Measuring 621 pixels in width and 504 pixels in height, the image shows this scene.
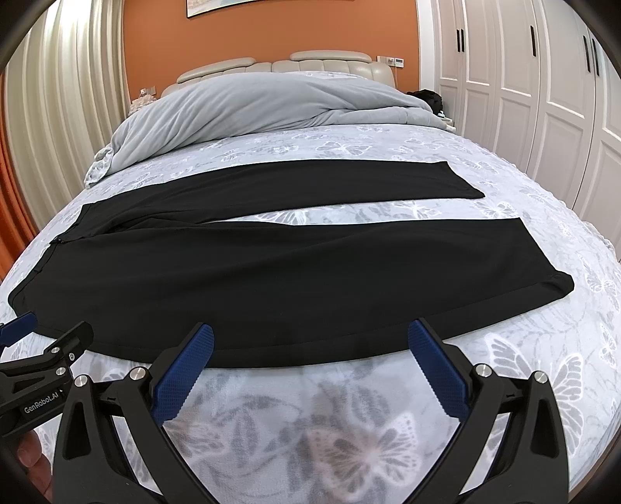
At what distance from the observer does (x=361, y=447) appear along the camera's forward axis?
10.9cm

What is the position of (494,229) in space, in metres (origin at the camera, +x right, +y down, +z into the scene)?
(0.268, -0.035, 0.270)

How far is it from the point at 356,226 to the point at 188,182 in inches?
14.65

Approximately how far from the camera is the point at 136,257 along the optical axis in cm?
26.2

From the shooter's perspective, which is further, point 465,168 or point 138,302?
point 465,168

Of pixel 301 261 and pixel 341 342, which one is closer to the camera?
pixel 341 342

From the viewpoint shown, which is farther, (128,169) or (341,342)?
(128,169)

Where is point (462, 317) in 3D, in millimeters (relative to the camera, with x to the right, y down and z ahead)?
(134, 57, 174)

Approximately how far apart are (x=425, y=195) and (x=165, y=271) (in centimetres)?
38.9

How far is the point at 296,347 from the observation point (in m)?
0.169

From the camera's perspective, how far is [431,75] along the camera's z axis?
1.540m

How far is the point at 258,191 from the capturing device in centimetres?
38.4

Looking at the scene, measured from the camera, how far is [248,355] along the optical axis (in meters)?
0.165

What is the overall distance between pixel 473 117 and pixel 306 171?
1.742 meters

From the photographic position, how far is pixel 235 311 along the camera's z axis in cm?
19.8

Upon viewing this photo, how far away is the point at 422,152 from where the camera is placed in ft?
1.827

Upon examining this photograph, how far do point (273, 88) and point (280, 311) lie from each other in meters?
0.881
